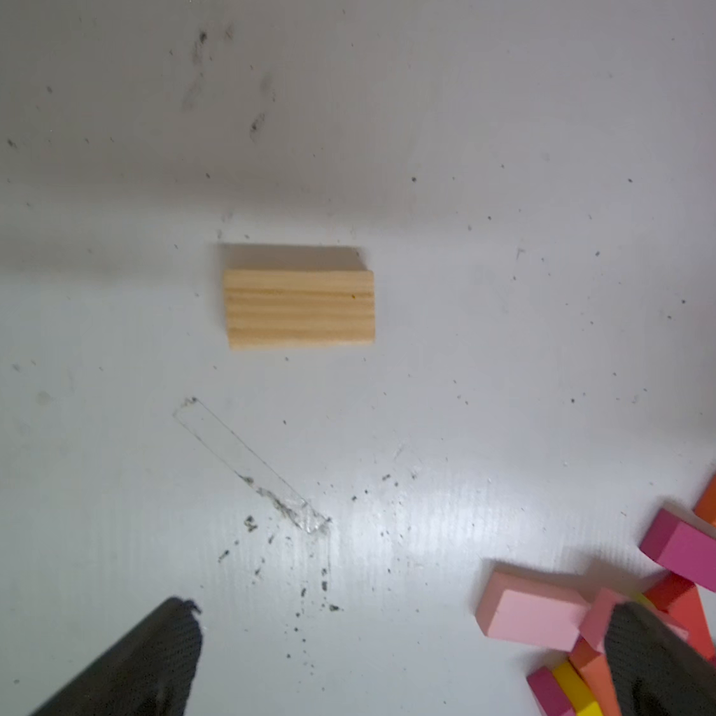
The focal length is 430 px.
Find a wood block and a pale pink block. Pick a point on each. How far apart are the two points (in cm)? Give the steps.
Wood block: at (286, 308), depth ≈ 17.3 cm
Pale pink block: at (528, 611), depth ≈ 23.6 cm
Difference in the image plane ≈ 18.8 cm
Depth difference = 23.6 - 17.3 = 6.3 cm
Total distance = sqrt(difference in the image plane^2 + depth difference^2) = sqrt(18.8^2 + 6.3^2) = 19.8 cm
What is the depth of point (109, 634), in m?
0.195
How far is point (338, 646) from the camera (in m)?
0.226
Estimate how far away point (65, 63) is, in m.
0.153
